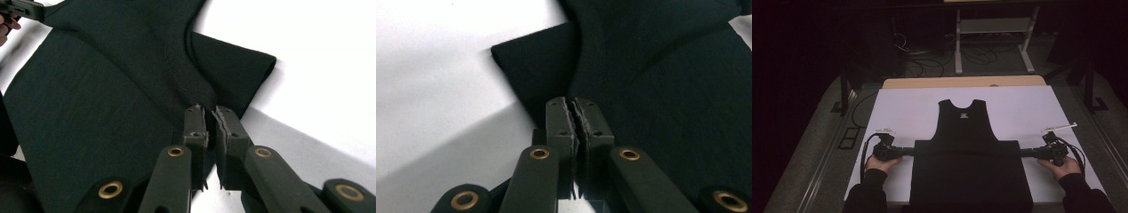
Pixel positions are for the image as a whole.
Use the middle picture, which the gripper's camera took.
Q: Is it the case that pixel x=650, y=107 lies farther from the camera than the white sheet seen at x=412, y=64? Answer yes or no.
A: Yes.
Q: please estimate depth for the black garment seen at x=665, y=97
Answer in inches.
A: 7.8 in.
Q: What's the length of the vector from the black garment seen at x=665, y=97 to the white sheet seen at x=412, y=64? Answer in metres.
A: 0.181 m.
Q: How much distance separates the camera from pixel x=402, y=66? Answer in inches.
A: 4.0 in.
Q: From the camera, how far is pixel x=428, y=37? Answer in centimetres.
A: 11.3 cm.
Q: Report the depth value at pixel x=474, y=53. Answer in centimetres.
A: 12.3 cm.
